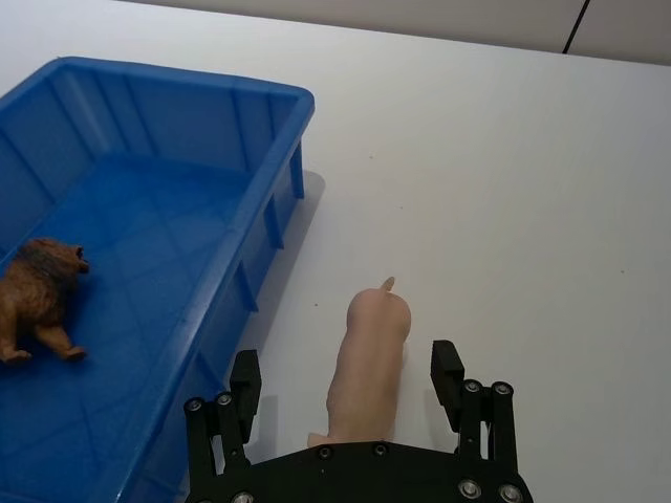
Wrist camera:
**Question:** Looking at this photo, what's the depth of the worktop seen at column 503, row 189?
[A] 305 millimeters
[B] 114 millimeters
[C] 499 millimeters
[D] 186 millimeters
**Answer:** [A] 305 millimeters

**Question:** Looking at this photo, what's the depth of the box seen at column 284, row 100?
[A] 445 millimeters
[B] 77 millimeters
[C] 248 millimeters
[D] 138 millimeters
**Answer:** [C] 248 millimeters

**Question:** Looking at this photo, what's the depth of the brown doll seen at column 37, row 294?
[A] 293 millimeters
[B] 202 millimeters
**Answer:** [B] 202 millimeters

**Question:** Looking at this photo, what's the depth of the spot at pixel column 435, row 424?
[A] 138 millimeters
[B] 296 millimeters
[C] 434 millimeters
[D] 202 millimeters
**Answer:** [D] 202 millimeters

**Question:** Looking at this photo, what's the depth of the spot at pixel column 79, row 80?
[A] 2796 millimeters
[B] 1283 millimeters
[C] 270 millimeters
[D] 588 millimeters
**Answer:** [C] 270 millimeters

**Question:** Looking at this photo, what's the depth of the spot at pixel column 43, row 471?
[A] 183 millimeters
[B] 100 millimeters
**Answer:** [A] 183 millimeters

